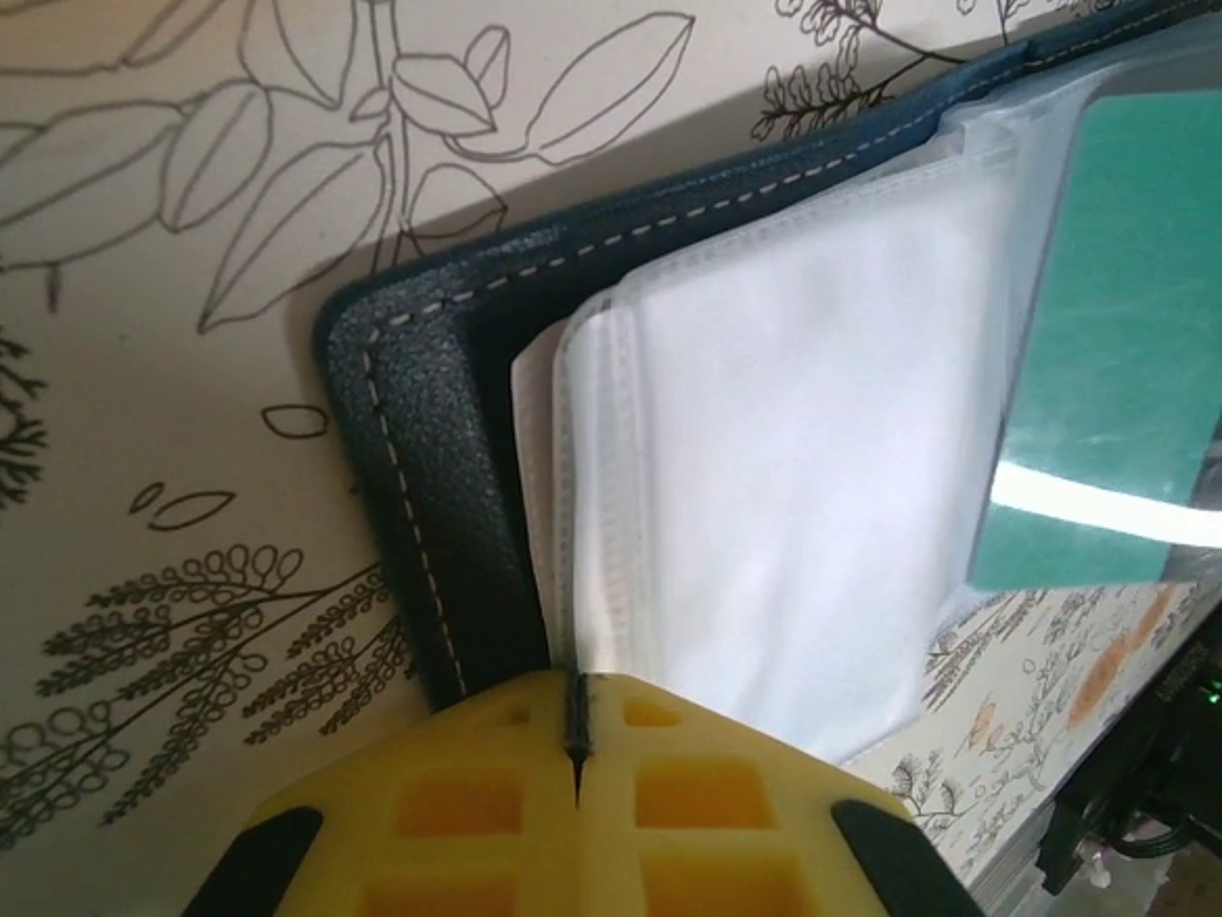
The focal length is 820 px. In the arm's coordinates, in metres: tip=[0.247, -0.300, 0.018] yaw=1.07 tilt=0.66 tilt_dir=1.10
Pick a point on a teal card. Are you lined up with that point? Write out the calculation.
Teal card: pixel (1118, 403)
Where the gripper would land if it went straight down: (549, 690)
Offset right in the picture ≈ 0.095 m
Offset up in the picture ≈ 0.018 m
Picture right, in the arm's axes = (cos(yaw), sin(yaw)) = (cos(1.07), sin(1.07)) = (0.480, 0.877)
Picture up, in the arm's axes = (-sin(yaw), cos(yaw)) = (-0.877, 0.480)
Move = offset right × picture right + offset up × picture up = 0.095 × (0.480, 0.877) + 0.018 × (-0.877, 0.480) = (0.030, 0.092) m
New position = tip + move = (0.247, -0.300) + (0.030, 0.092) = (0.277, -0.208) m
Length of the move = √(0.030² + 0.092²) = 0.097 m
Lined up (within 0.02 m)? 0.097 ≥ 0.02, so no
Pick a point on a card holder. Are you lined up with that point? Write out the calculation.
Card holder: pixel (419, 342)
Where the gripper would land if it went straight down: (549, 690)
Offset right in the picture ≈ -0.015 m
Offset up in the picture ≈ 0.048 m
Picture right, in the arm's axes = (cos(yaw), sin(yaw)) = (cos(1.07), sin(1.07)) = (0.480, 0.877)
Picture up, in the arm's axes = (-sin(yaw), cos(yaw)) = (-0.877, 0.480)
Move = offset right × picture right + offset up × picture up = -0.015 × (0.480, 0.877) + 0.048 × (-0.877, 0.480) = (-0.049, 0.010) m
New position = tip + move = (0.247, -0.300) + (-0.049, 0.010) = (0.198, -0.290) m
Length of the move = √((-0.049)² + 0.010²) = 0.050 m
Lined up (within 0.02 m)? 0.050 ≥ 0.02, so no
